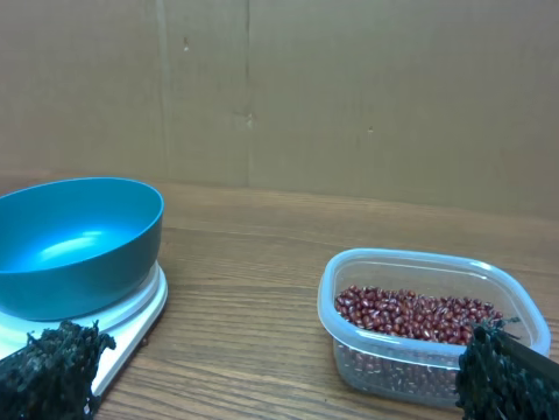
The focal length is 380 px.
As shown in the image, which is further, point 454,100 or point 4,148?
point 4,148

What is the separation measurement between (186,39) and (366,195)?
372 mm

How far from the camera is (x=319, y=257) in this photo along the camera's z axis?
46.4 centimetres

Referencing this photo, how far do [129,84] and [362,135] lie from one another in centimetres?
38.7

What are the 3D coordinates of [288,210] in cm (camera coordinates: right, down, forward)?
(1.3, 0.1, 57.5)

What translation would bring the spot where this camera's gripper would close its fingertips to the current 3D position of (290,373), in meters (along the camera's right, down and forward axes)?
(0.008, 0.099, 0.213)

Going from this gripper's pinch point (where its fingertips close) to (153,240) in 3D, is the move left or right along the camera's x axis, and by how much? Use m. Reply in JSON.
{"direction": "left", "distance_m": 0.108}

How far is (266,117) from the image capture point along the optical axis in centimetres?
59.8

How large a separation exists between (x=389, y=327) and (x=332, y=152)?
362 millimetres

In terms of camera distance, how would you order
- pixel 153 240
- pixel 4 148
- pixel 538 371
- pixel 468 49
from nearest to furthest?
1. pixel 538 371
2. pixel 153 240
3. pixel 468 49
4. pixel 4 148

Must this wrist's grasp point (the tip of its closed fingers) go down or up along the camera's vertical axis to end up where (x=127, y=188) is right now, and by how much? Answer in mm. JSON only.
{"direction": "up", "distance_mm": 57}

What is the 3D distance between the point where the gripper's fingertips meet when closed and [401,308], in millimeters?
241

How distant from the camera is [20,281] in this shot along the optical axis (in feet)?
0.849

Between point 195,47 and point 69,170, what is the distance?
0.341m

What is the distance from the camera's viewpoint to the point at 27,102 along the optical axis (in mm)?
667

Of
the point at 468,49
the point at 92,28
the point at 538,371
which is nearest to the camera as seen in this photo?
the point at 538,371

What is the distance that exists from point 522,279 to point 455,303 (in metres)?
0.165

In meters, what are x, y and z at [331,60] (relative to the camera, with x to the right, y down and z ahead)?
(0.075, -0.218, 0.546)

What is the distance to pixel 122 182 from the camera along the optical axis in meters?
0.395

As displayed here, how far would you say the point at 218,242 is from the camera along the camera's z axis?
490mm

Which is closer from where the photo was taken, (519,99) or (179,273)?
(179,273)

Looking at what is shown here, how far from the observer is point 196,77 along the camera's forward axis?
1.947 feet

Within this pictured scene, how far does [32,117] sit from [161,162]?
25.2 cm

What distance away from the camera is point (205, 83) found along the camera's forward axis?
1.952 feet

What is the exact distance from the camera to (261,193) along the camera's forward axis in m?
0.632

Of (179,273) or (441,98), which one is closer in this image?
(179,273)

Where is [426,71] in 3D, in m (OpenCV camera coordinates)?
(0.209, -0.196, 0.529)
